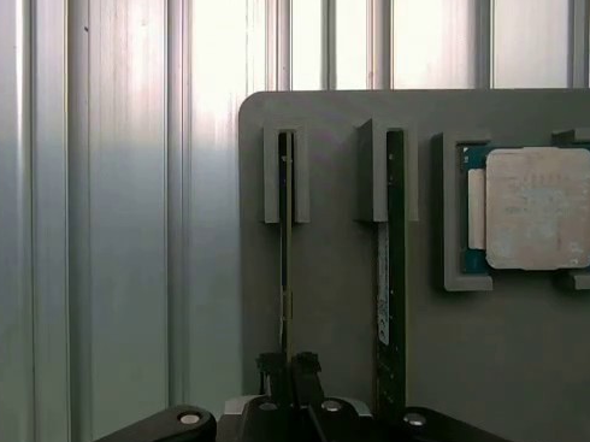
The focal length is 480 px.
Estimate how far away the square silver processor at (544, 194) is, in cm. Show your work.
Physical size ≈ 4.3 cm
Edge pixels: (544, 147), (544, 269)
Size in pixels = 269 - 147 = 122 px
Distance from the camera = focal length · physical size / size in pixels = 480 · 4.3 / 122 = 16.9 cm
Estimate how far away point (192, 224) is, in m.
0.186
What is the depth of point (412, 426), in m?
0.098
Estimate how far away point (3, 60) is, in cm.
18.8
